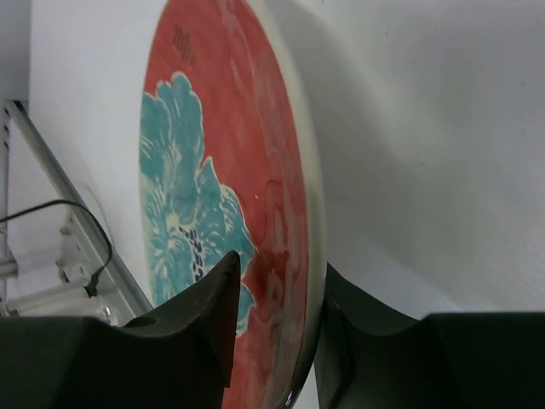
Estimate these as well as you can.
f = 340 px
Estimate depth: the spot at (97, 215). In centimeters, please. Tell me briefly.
The estimated depth of the spot at (97, 215) from the camera is 35.0 cm.
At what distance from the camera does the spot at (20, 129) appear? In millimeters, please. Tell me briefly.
The z-distance from the camera to the spot at (20, 129) is 440 mm.
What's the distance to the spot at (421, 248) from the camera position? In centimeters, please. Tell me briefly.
In camera coordinates, the spot at (421, 248) has a depth of 13.8 cm.
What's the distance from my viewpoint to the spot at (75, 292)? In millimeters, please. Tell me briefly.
The depth of the spot at (75, 292) is 337 mm.
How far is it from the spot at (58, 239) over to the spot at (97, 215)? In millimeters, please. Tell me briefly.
As the crow flies, the spot at (58, 239) to the spot at (97, 215) is 120 mm.
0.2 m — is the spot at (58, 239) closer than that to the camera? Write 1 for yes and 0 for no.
0
